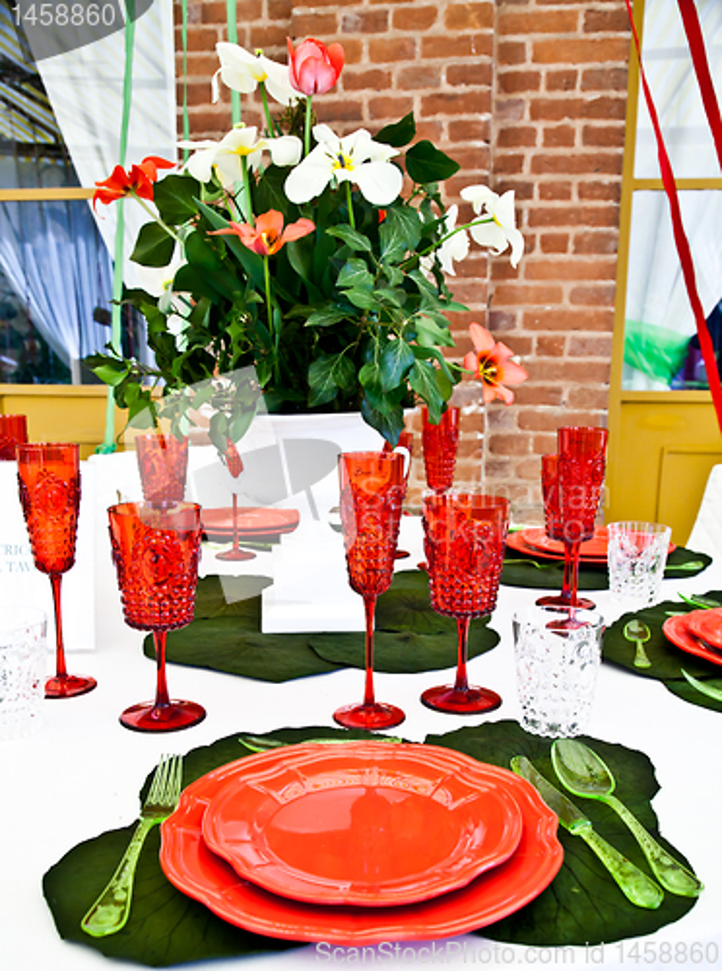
(1) Planning a pinch grasp: is the flower bouquet at (297, 263) narrower than the 0.28 meters finger gap?
A. Yes
B. No
Solution: B. No
(2) how big is the red stemmed glass at (371, 558) lengthwise
A. 0.521 meters
B. 1.050 meters
C. 2.117 meters
D. 0.258 meters
Solution: D. 0.258 meters
(3) Give the true size of the red charger plate at (344, 917) along its longest axis.
A. 0.363 meters
B. 0.252 meters
Solution: B. 0.252 meters
(4) I want the one farther from the camera, the flower bouquet at (297, 263) or the red charger plate at (344, 917).
A. the red charger plate
B. the flower bouquet
Solution: B. the flower bouquet
